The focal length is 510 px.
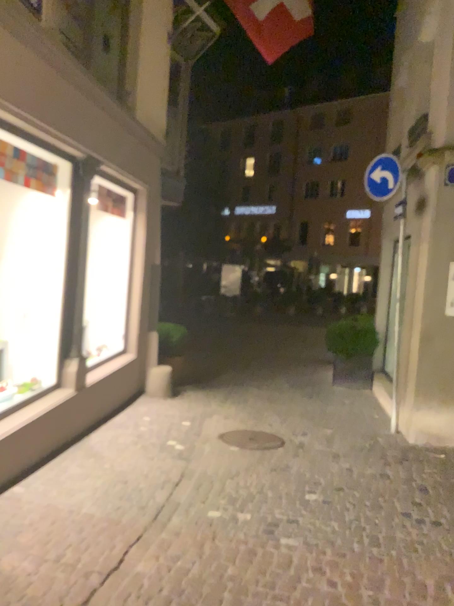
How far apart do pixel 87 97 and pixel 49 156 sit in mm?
797

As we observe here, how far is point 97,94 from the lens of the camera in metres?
4.99

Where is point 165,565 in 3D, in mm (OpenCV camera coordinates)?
(-348, 1546, 2941)

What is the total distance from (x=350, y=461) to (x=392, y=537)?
4.49ft

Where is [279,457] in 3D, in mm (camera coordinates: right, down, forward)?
(503, 1524, 4867)

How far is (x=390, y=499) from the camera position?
4.02m

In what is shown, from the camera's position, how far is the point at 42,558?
114 inches

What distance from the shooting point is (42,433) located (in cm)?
439

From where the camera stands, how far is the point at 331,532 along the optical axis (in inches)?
136

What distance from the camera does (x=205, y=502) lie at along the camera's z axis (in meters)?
3.83

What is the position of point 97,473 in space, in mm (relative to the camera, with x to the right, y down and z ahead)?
(-1072, 1469, 4250)

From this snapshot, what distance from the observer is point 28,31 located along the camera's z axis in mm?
3461

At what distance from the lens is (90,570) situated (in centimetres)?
284

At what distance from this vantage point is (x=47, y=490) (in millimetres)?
3814
